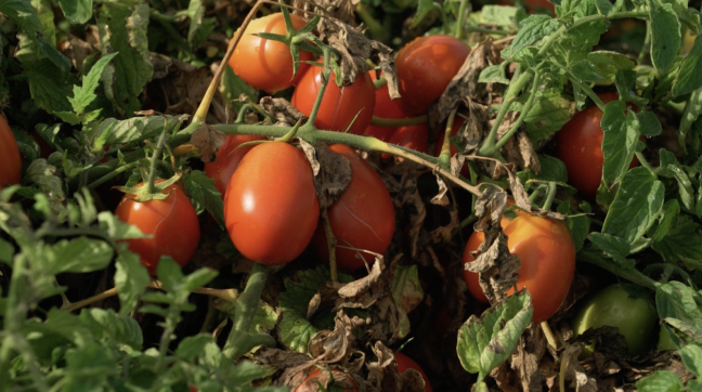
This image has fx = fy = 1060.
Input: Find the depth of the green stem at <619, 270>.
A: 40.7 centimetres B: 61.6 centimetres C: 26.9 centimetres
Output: B
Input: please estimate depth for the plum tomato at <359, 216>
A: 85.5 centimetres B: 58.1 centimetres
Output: B
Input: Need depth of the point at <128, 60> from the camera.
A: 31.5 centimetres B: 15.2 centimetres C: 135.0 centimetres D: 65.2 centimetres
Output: D
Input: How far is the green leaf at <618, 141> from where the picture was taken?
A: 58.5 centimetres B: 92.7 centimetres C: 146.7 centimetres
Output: A
